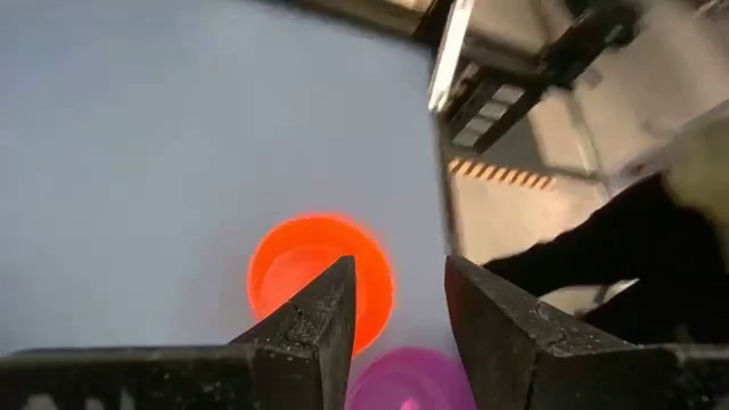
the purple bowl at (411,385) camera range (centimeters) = 30
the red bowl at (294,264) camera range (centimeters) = 32
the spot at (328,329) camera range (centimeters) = 7
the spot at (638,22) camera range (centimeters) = 53
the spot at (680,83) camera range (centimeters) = 308
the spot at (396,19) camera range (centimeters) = 57
